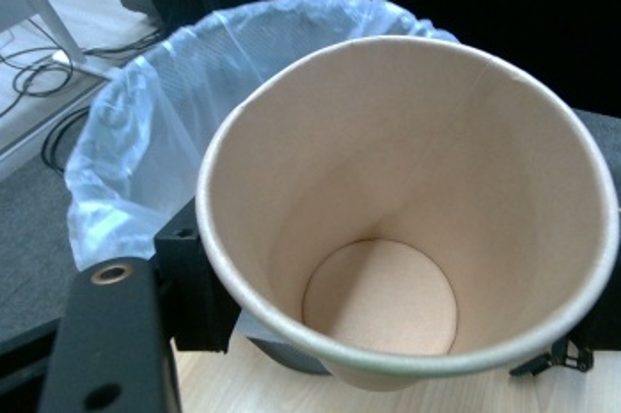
nearer the camera? the cup or the bag Answer: The cup is in front.
For my lab report, what is the width of the cup? Answer: Best guess: 7.8cm.
